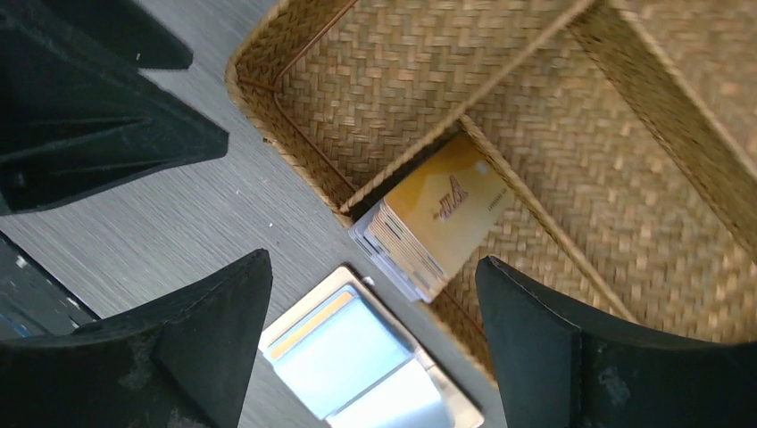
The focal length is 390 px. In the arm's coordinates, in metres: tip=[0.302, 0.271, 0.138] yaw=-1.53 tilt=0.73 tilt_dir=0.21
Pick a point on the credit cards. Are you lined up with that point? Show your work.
Credit cards: at (437, 218)
Spot straight below the gripper: (391, 229)
Error right in the picture ~ 0.024 m
Error up in the picture ~ 0.004 m
Picture right, in the arm's axes = (cos(yaw), sin(yaw)) = (cos(-1.53), sin(-1.53)) = (0.041, -0.999)
Picture up, in the arm's axes = (-sin(yaw), cos(yaw)) = (0.999, 0.041)
Move = error right * picture right + error up * picture up = 0.024 * (0.041, -0.999) + 0.004 * (0.999, 0.041) = (0.005, -0.024) m
Goal = tip + move = (0.302, 0.271) + (0.005, -0.024) = (0.307, 0.247) m
Length of the move = sqrt(0.005**2 + (-0.024)**2) = 0.025 m
Lined up (within 0.02 m)? 0.025 >= 0.02, so no
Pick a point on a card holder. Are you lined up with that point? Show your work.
Card holder: at (358, 357)
Spot straight below the gripper: (391, 229)
Error right in the picture ~ -0.031 m
Error up in the picture ~ -0.109 m
Picture right, in the arm's axes = (cos(yaw), sin(yaw)) = (cos(-1.53), sin(-1.53)) = (0.041, -0.999)
Picture up, in the arm's axes = (-sin(yaw), cos(yaw)) = (0.999, 0.041)
Move = error right * picture right + error up * picture up = -0.031 * (0.041, -0.999) + (-0.109) * (0.999, 0.041) = (-0.110, 0.026) m
Goal = tip + move = (0.302, 0.271) + (-0.110, 0.026) = (0.192, 0.297) m
Length of the move = sqrt((-0.110)**2 + 0.026**2) = 0.113 m
Lined up (within 0.02 m)? 0.113 >= 0.02, so no
